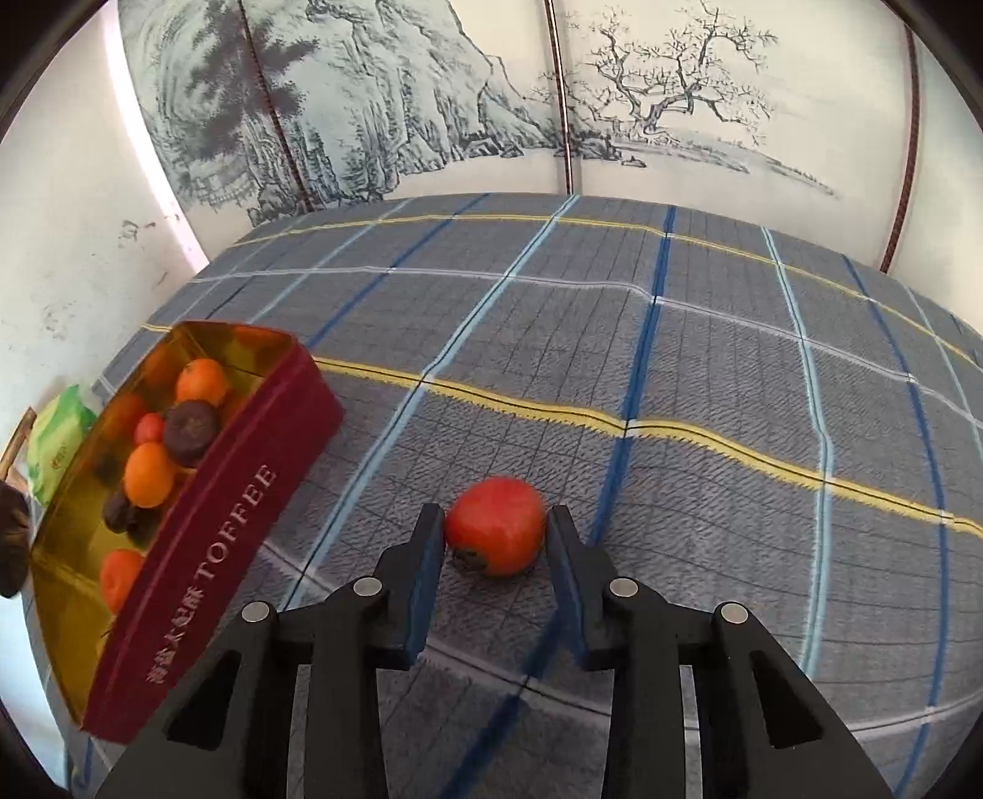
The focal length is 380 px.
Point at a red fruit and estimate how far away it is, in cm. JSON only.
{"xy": [496, 522], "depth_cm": 10.5}
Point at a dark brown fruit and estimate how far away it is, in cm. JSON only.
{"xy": [192, 425], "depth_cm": 16.6}
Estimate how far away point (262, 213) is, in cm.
62.2
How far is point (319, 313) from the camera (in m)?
0.26
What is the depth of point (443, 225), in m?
0.33
